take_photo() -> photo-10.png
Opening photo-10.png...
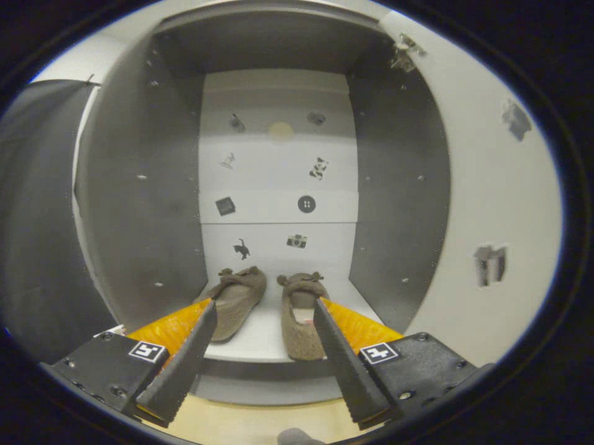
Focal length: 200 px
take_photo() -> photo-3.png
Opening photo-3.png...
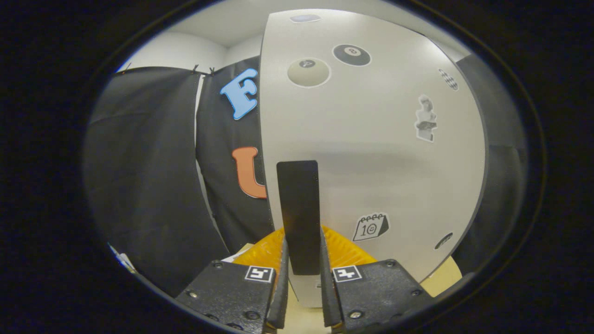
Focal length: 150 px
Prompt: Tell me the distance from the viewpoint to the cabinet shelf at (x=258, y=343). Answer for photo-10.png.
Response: 10.2 in

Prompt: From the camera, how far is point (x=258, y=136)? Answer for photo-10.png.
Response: 15.8 in

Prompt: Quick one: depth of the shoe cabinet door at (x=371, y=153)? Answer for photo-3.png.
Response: 6.0 in

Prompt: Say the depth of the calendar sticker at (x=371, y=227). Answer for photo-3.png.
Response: 6.6 in

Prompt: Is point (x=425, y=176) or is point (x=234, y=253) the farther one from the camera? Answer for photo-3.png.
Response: point (x=234, y=253)

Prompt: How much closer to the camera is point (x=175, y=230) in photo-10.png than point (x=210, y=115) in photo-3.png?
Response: 19.7 in

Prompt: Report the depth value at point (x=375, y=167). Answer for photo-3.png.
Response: 6.0 in

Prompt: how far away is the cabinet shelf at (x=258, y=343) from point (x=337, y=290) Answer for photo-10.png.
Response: 8.8 in

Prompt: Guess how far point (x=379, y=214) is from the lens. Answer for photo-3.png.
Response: 6.4 in

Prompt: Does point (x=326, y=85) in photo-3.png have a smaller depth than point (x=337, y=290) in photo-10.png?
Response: yes

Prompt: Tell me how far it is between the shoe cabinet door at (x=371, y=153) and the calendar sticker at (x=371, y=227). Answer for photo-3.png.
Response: 4.2 in

